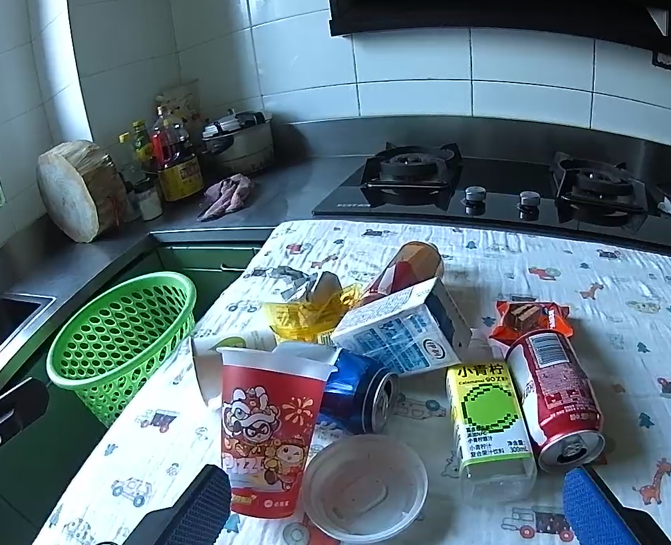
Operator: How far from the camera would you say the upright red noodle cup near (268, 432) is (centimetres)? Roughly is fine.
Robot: 25 centimeters
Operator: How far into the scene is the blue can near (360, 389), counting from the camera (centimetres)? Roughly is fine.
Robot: 31 centimeters
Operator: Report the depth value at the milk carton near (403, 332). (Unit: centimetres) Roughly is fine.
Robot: 33 centimeters
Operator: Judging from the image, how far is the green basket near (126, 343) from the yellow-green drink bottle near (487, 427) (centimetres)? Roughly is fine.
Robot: 66 centimeters
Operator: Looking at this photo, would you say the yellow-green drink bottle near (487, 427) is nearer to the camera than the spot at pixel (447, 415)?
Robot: yes
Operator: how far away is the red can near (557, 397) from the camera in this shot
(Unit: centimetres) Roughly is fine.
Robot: 25 centimeters
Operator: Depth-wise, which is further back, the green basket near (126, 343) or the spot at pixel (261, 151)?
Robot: the spot at pixel (261, 151)
